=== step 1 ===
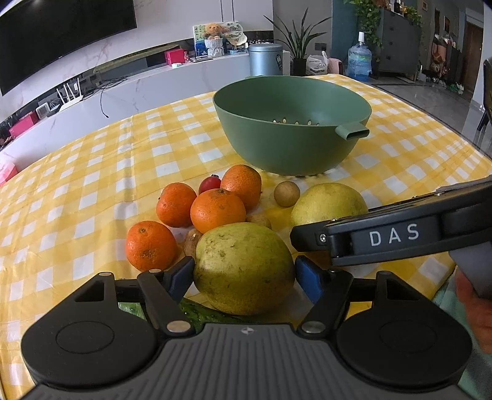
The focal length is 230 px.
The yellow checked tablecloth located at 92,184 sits 28.6 centimetres from the camera.
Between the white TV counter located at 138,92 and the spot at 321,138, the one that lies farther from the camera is the white TV counter located at 138,92.
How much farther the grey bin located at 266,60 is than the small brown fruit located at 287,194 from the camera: 117.2 centimetres.
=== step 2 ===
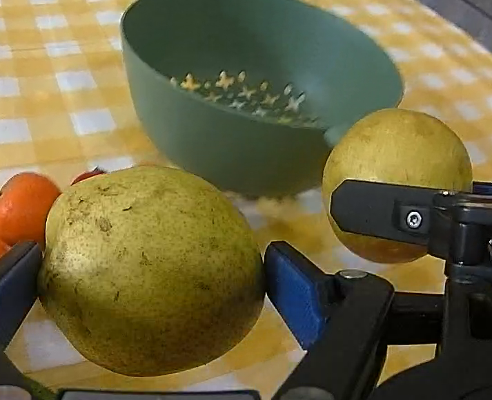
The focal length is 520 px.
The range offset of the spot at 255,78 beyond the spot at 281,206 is 9.0 centimetres.
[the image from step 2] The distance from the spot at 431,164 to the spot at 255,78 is 27.3 centimetres.
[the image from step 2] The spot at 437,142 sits 18.4 centimetres from the camera.
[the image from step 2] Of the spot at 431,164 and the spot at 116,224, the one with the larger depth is the spot at 431,164.
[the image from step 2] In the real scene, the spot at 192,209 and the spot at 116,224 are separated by 2.0 centimetres, point to point.
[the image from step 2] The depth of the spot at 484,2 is 238.3 centimetres.
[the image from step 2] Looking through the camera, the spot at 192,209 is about 13.0 centimetres away.
